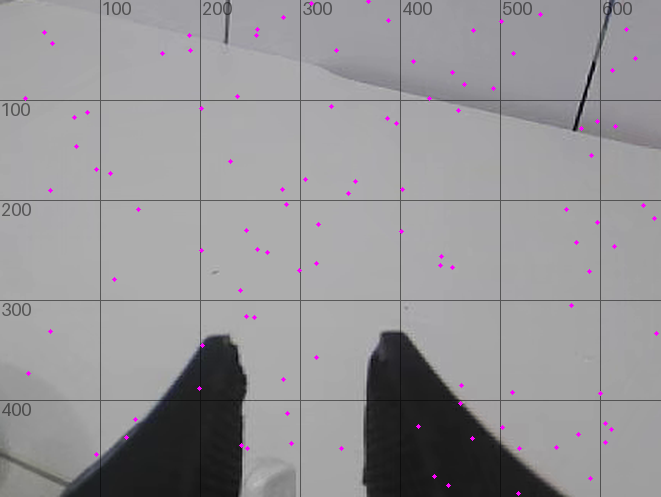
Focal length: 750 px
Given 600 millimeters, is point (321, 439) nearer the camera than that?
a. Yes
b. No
a. Yes
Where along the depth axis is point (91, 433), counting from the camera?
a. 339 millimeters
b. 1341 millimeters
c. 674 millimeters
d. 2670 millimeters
a. 339 millimeters
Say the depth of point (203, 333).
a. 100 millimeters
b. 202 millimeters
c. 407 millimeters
c. 407 millimeters
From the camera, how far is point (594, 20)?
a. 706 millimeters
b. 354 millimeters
a. 706 millimeters
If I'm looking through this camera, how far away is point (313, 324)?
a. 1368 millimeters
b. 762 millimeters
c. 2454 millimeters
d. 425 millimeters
d. 425 millimeters
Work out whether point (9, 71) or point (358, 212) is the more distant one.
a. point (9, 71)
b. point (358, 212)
a. point (9, 71)
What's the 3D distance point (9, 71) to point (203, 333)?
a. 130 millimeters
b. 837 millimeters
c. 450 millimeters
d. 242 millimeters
c. 450 millimeters
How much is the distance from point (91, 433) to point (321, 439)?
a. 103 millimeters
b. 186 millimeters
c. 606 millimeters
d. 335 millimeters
a. 103 millimeters
